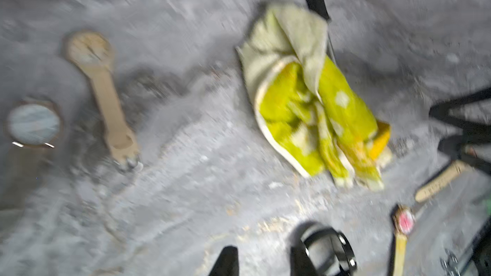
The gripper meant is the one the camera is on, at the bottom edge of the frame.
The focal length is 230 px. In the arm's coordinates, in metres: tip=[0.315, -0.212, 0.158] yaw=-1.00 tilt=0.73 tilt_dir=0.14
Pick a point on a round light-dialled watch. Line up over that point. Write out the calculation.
Round light-dialled watch: pixel (33, 122)
Spot straight below the gripper: (214, 210)
Gap right in the picture ≈ -0.146 m
Gap up in the picture ≈ 0.071 m
Picture right, in the arm's axes = (cos(yaw), sin(yaw)) = (cos(-1.00), sin(-1.00)) = (0.540, -0.841)
Picture up, in the arm's axes = (-sin(yaw), cos(yaw)) = (0.841, 0.540)
Move = gap right × picture right + gap up × picture up = -0.146 × (0.540, -0.841) + 0.071 × (0.841, 0.540) = (-0.019, 0.161) m
Goal = tip + move = (0.315, -0.212) + (-0.019, 0.161) = (0.296, -0.051) m
Length of the move = √((-0.019)² + 0.161²) = 0.162 m
Lined up to begin with (within 0.02 m)? 0.162 ≥ 0.02, so no
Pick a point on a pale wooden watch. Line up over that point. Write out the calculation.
Pale wooden watch: pixel (89, 48)
Spot straight below the gripper: (214, 210)
Gap right in the picture ≈ -0.116 m
Gap up in the picture ≈ 0.138 m
Picture right, in the arm's axes = (cos(yaw), sin(yaw)) = (cos(-1.00), sin(-1.00)) = (0.540, -0.841)
Picture up, in the arm's axes = (-sin(yaw), cos(yaw)) = (0.841, 0.540)
Move = gap right × picture right + gap up × picture up = -0.116 × (0.540, -0.841) + 0.138 × (0.841, 0.540) = (0.053, 0.172) m
Goal = tip + move = (0.315, -0.212) + (0.053, 0.172) = (0.368, -0.040) m
Length of the move = √(0.053² + 0.172²) = 0.180 m
Lined up to begin with (within 0.02 m)? 0.180 ≥ 0.02, so no
